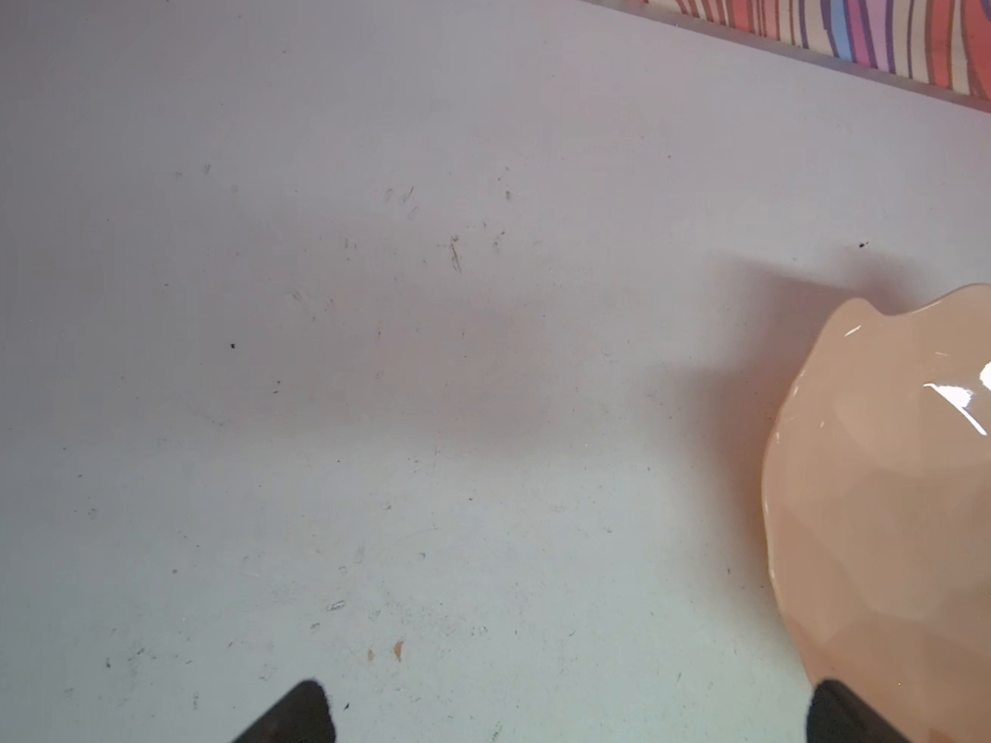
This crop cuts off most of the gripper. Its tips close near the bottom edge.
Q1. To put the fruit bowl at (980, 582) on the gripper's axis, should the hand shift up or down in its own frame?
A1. down

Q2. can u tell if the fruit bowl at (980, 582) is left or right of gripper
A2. right

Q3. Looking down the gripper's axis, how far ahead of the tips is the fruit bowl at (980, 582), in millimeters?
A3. 165 mm

